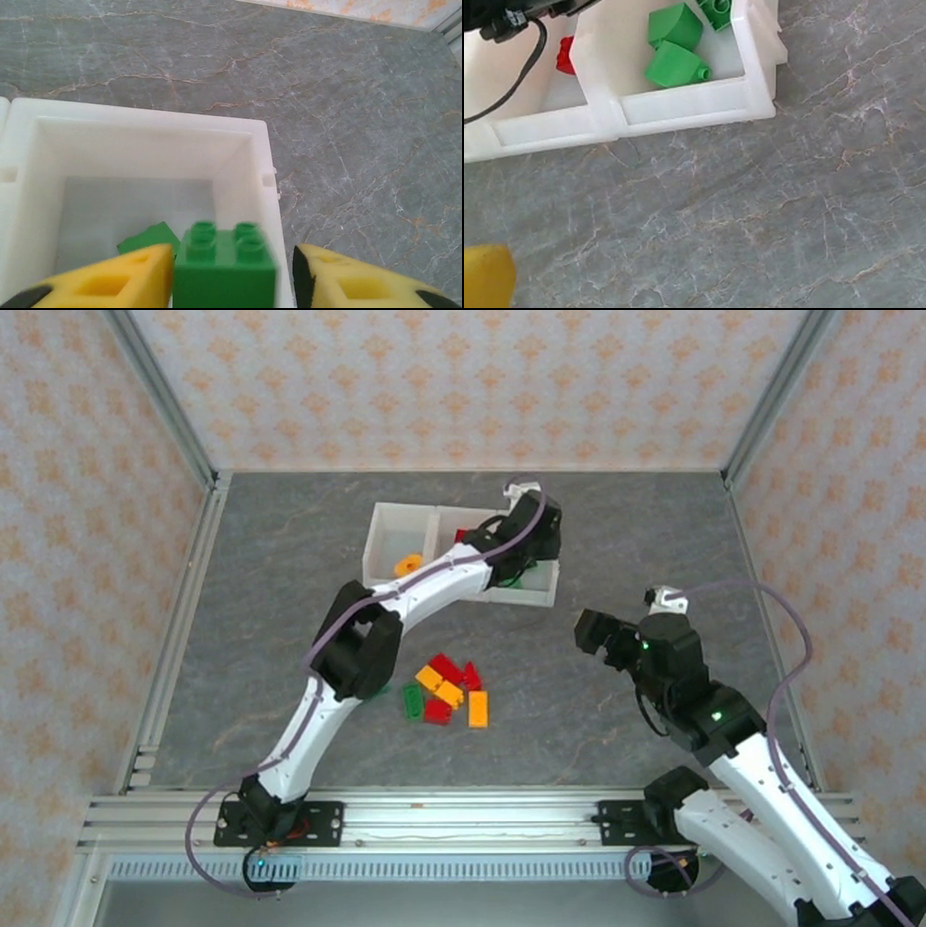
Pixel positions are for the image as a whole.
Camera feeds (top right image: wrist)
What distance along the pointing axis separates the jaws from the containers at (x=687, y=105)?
9 inches.
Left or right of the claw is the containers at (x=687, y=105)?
Left.
